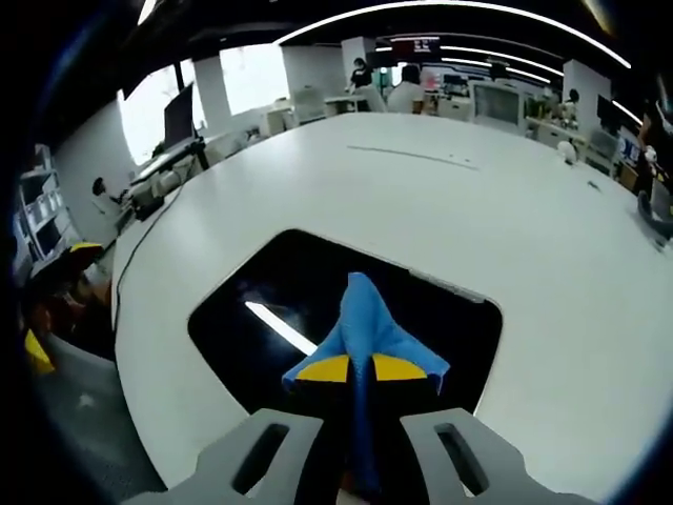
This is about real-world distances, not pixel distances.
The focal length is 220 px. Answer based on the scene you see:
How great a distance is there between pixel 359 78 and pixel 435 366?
186.14 inches

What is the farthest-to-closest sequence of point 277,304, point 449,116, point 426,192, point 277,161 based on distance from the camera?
point 449,116
point 277,161
point 426,192
point 277,304

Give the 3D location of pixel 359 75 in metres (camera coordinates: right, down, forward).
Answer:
(0.200, -3.506, 3.232)

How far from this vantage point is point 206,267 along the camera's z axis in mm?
220

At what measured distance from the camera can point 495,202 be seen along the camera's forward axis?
248 mm

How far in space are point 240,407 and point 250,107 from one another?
5.536 metres

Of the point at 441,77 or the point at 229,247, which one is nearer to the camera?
the point at 229,247

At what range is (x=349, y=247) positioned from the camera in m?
0.204

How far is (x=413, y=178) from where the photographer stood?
31.1 centimetres

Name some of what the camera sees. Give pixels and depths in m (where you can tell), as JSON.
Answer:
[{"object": "blue cloth", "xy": [363, 331], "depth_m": 0.117}, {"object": "mirror", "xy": [283, 305]}]

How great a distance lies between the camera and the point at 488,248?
18.9cm

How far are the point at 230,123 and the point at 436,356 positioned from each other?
5365 millimetres

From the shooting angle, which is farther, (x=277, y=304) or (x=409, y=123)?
(x=409, y=123)

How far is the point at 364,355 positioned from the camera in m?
0.107

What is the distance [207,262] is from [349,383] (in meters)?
0.224

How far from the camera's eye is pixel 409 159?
0.374 metres

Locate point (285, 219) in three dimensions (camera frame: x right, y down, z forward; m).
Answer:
(-0.078, -0.047, 0.266)

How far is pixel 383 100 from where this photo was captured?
1.522 m
